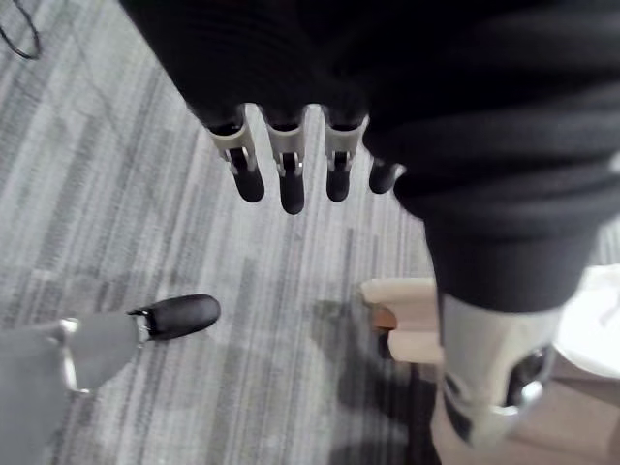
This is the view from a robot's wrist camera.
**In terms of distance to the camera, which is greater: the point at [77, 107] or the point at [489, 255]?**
The point at [77, 107]

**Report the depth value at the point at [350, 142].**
13.9cm

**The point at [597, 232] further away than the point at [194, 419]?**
No

